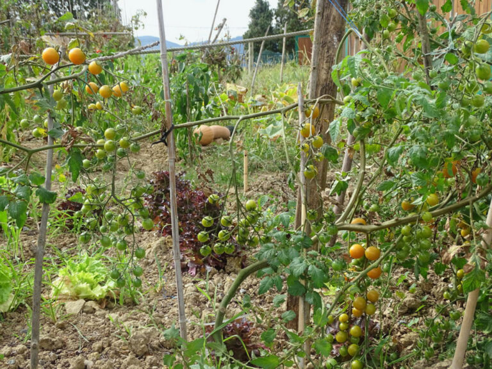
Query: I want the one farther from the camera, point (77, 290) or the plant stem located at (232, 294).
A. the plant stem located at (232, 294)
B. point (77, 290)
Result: B
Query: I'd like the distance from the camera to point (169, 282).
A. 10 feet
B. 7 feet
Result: A
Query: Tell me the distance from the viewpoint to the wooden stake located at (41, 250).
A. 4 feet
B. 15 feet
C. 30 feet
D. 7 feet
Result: D
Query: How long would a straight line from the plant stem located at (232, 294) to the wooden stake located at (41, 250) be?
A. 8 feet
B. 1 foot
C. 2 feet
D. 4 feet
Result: C
